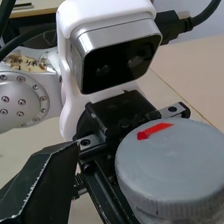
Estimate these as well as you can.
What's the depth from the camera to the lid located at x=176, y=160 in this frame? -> Estimated at 9.4cm.
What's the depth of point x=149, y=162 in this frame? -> Estimated at 9.6cm.
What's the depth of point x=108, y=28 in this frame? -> Estimated at 11.5cm.
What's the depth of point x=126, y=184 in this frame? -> Estimated at 9.2cm.
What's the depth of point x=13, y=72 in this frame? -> Estimated at 21.4cm.
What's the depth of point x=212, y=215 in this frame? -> Estimated at 8.7cm.
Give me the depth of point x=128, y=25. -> The camera is 11.7cm from point x=128, y=25.
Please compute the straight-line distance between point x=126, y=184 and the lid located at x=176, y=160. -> Somewhere around 2.0cm.
